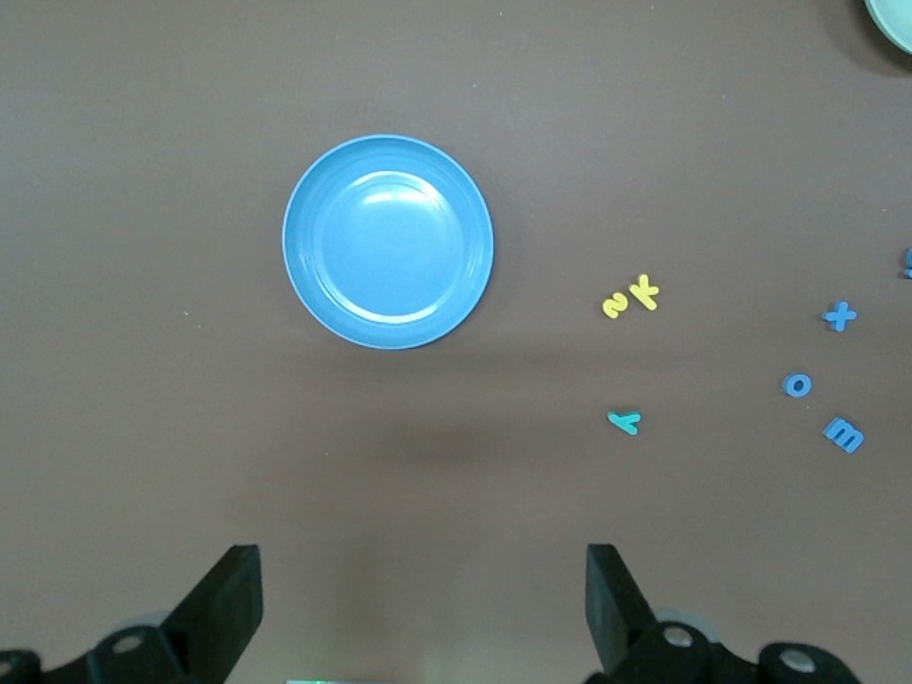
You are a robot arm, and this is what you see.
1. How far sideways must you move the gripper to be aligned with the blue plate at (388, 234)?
6.0 centimetres left.
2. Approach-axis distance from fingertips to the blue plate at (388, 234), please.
38.1 centimetres.
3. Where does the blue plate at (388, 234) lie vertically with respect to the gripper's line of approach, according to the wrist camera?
13.9 centimetres up.
